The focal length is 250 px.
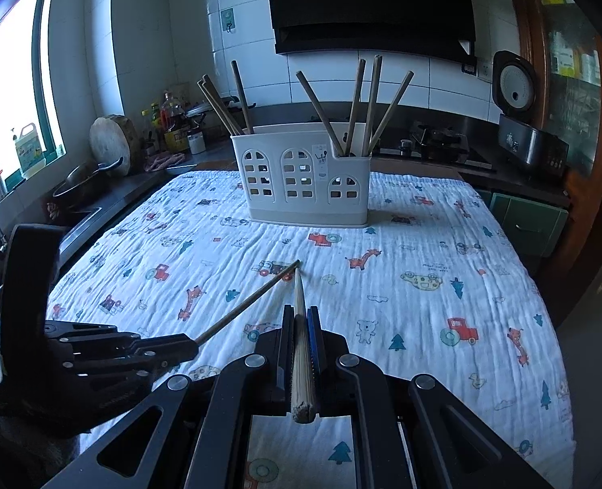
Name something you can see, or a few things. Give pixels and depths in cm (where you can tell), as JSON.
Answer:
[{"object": "white utensil holder", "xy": [304, 179], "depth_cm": 33.4}, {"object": "paler chopstick", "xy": [299, 300]}, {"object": "table", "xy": [439, 308], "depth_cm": 22.9}]

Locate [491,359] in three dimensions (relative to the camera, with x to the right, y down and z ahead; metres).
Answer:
(0.185, 0.109, 0.167)

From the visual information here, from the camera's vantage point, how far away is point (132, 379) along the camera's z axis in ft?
0.325

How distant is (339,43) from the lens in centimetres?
79.5

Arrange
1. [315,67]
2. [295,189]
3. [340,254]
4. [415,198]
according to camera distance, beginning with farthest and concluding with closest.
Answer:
[315,67], [415,198], [295,189], [340,254]

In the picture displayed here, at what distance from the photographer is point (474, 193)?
435 mm

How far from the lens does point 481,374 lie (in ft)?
0.521

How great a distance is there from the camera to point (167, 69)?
95.7 centimetres

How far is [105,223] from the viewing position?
59.3 cm

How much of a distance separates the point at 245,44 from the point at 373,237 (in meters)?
1.192

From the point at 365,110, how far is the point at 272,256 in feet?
3.237

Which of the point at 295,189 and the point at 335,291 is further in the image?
the point at 295,189

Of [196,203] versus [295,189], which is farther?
[196,203]

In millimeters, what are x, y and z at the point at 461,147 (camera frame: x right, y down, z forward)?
(595, -361, 727)

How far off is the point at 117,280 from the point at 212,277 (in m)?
0.174

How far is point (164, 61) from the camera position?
36.00 inches

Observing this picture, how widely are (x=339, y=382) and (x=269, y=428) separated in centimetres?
12.9

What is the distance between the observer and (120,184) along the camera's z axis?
30.47 inches
